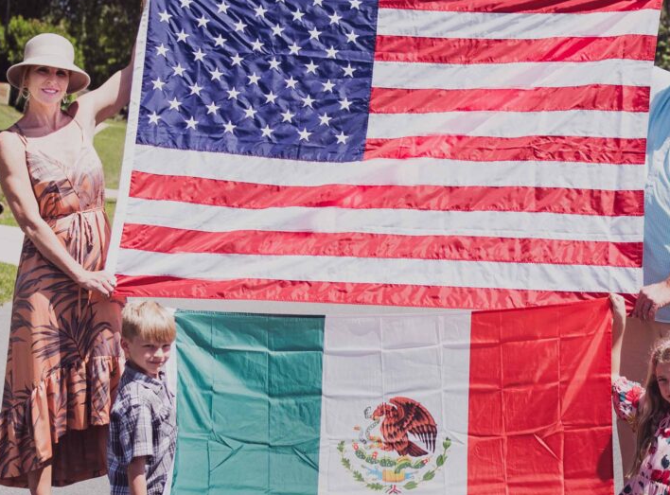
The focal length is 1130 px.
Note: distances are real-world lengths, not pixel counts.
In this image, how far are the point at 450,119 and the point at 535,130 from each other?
0.39 meters

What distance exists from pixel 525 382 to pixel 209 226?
5.12ft

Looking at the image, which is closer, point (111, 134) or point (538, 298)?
point (538, 298)

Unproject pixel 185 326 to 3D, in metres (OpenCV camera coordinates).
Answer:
(-0.63, 0.33, 4.78)

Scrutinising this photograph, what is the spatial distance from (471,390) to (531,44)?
1.65 metres

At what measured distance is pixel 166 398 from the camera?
455cm

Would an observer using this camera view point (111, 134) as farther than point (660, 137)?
Yes

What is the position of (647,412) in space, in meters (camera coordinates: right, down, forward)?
(1.28, 0.67, 4.55)

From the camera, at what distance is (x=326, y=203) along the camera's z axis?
510 cm

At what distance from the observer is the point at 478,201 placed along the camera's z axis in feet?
16.7

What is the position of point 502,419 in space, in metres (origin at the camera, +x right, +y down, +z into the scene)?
(0.71, 0.73, 4.75)

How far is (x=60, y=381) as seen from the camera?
477 centimetres

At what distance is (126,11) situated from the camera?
176ft

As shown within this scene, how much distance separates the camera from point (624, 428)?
16.8 feet

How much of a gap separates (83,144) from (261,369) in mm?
1255

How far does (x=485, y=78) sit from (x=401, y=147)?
51cm

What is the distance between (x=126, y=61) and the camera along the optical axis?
2068 inches

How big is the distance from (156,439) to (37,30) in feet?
123

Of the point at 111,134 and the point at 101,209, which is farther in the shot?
the point at 111,134

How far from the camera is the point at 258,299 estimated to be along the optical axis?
499 centimetres

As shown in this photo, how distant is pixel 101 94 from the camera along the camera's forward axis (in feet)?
17.3
